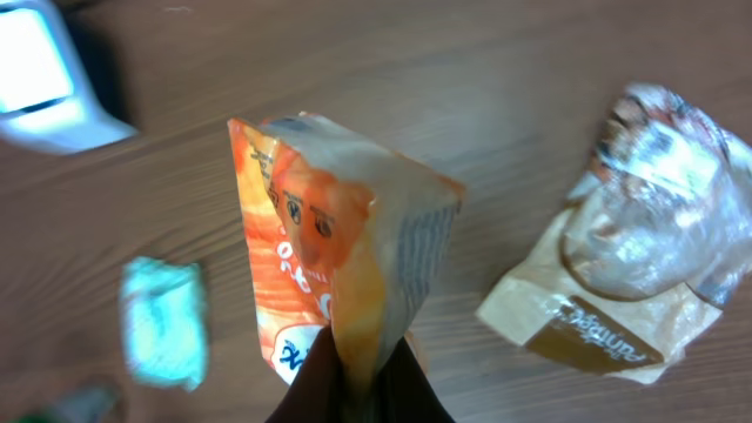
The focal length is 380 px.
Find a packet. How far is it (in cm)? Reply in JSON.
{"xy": [617, 291], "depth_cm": 28.1}
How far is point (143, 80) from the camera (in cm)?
40.1
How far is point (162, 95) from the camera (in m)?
0.397
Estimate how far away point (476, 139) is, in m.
0.333
